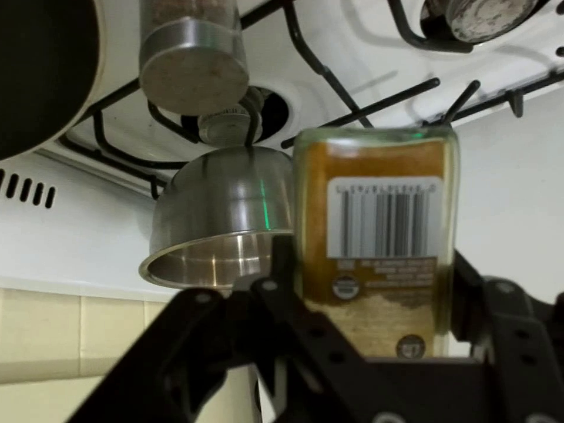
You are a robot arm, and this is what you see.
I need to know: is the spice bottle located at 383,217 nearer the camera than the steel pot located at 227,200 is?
Yes
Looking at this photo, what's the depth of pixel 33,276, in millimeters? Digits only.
363
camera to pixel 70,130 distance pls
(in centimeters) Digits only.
35.4
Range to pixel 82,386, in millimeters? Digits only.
407
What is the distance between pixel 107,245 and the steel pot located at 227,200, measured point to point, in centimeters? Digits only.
19.6
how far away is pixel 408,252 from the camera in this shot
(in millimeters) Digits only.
134
